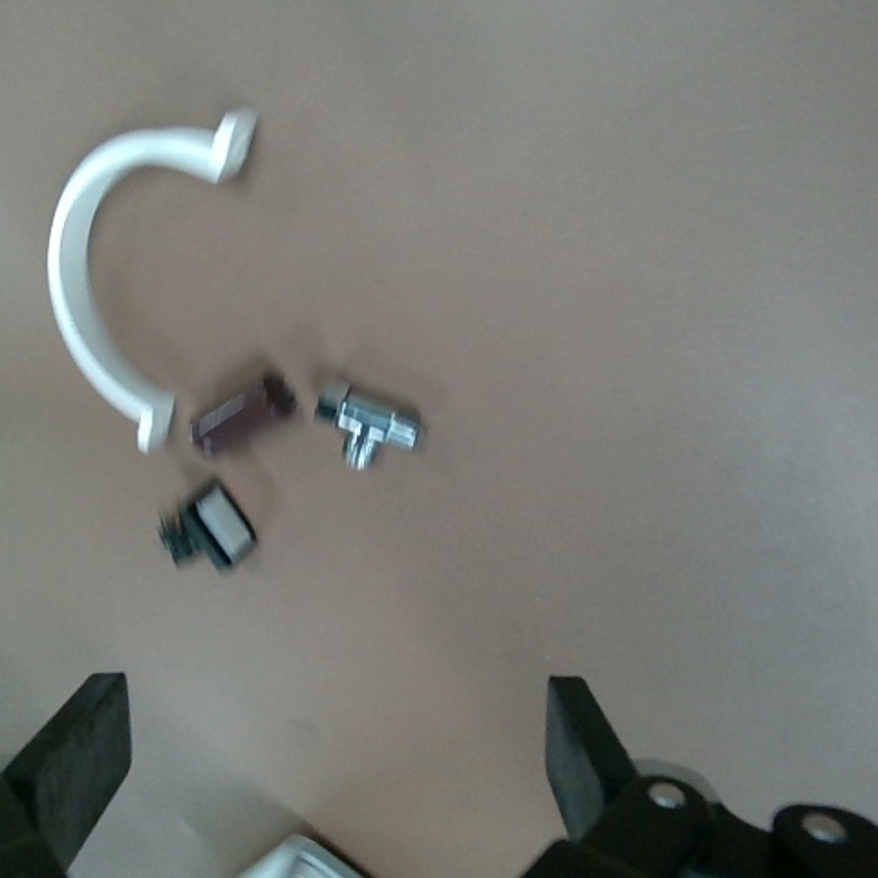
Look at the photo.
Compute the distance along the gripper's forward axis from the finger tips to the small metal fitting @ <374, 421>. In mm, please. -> ~231 millimetres
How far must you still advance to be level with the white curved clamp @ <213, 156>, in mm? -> ~209 millimetres
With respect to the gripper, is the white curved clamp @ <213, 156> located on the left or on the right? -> left
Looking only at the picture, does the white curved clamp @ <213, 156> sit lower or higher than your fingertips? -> higher
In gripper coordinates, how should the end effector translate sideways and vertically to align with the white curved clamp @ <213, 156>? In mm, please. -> 76 millimetres left and 191 millimetres up
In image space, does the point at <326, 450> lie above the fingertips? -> yes
